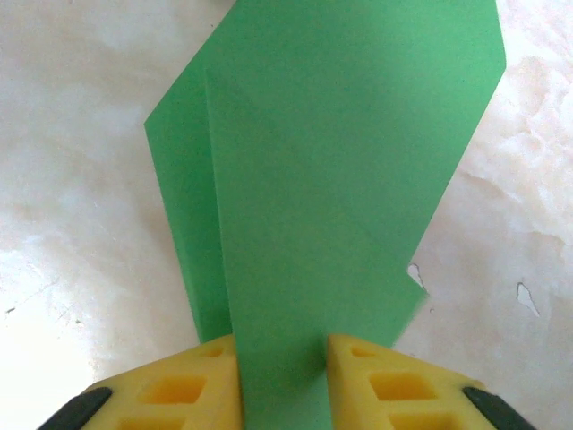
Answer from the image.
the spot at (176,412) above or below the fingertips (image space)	below
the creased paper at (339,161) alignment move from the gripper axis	right: 1.7 centimeters / up: 3.9 centimeters
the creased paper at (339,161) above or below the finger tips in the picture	above
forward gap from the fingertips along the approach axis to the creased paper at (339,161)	4.3 centimeters
